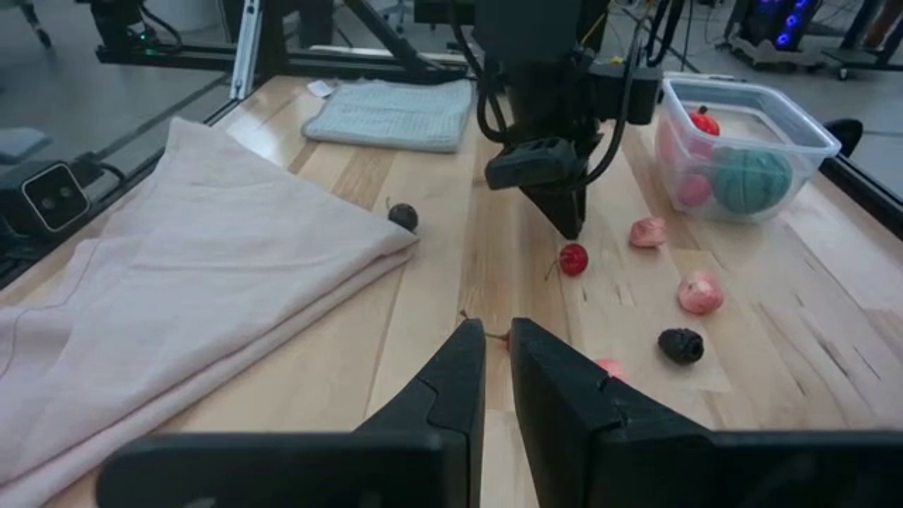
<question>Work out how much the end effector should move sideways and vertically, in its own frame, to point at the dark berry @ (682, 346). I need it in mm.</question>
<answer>In the gripper frame, pointing the fingers straight at the dark berry @ (682, 346) calls for a shift of 131 mm to the right and 96 mm down.</answer>
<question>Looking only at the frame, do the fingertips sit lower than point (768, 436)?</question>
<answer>No.</answer>
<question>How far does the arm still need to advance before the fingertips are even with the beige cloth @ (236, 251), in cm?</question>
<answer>Estimated 23.2 cm.</answer>
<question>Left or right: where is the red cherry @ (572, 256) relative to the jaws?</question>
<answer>My answer: right.</answer>
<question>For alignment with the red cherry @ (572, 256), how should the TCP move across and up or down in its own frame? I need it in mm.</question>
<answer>The sideways and vertical offset from the gripper's axis to the red cherry @ (572, 256) is 80 mm to the right and 68 mm down.</answer>
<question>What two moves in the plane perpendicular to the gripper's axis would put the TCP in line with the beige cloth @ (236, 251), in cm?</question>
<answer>You'd move 17.8 cm to the left and 6.4 cm down.</answer>
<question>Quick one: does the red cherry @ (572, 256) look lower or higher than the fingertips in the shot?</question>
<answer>In the shot, the red cherry @ (572, 256) appears higher than the fingertips.</answer>
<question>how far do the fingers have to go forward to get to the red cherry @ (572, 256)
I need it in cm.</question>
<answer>The red cherry @ (572, 256) is 23.5 cm ahead.</answer>
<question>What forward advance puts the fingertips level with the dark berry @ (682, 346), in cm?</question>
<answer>15.1 cm along the approach axis.</answer>
